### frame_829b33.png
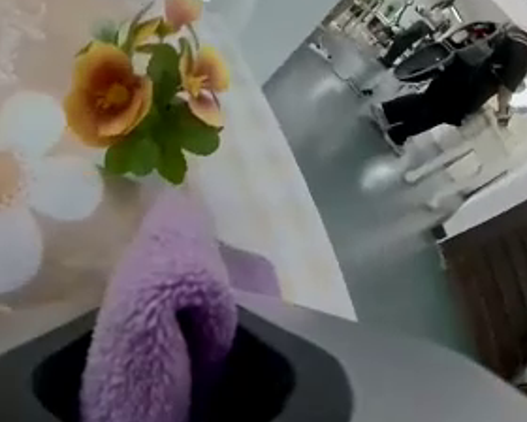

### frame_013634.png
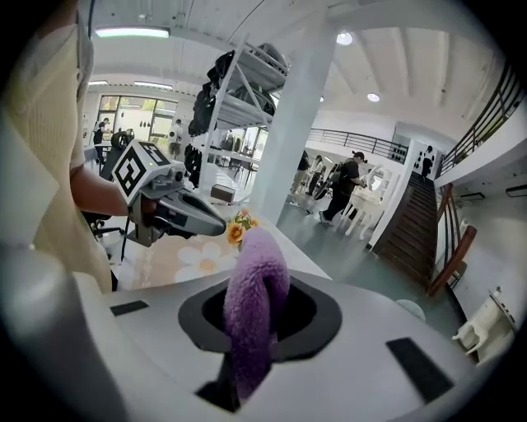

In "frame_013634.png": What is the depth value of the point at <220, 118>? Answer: I'd say 1349 mm.
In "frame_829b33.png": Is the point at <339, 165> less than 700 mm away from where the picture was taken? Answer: no
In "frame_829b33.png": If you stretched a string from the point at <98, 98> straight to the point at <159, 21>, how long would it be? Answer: Approximately 58 mm.
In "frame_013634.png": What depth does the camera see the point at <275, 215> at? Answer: I'd estimate 1132 mm.
